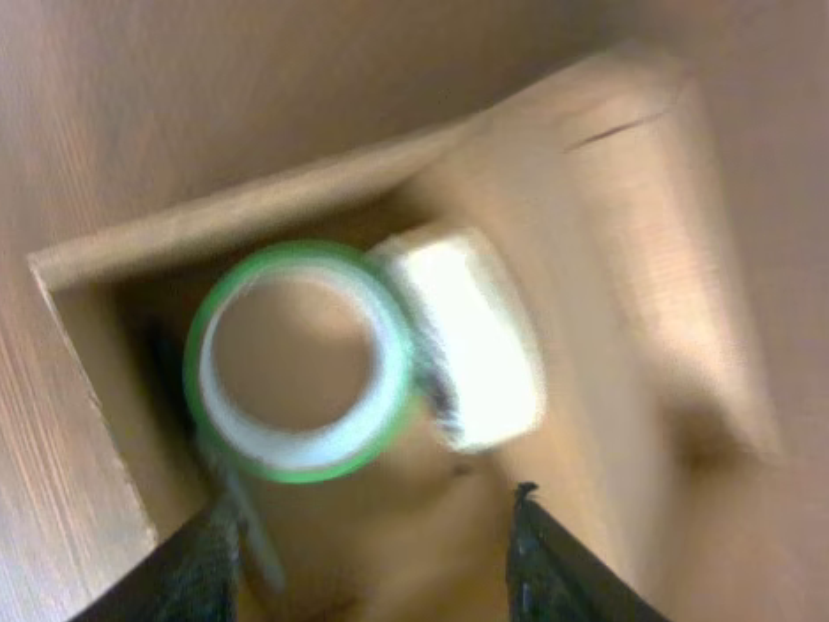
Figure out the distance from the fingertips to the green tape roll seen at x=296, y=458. 6 in, roughly.
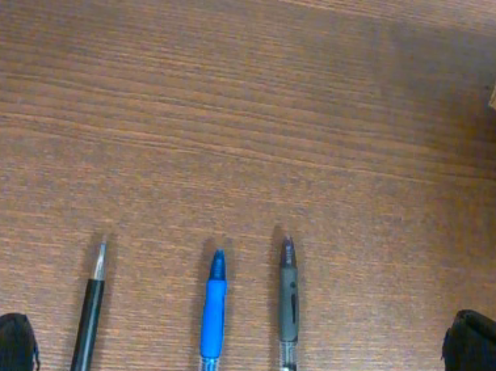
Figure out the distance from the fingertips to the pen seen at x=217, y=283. 5 in, roughly.
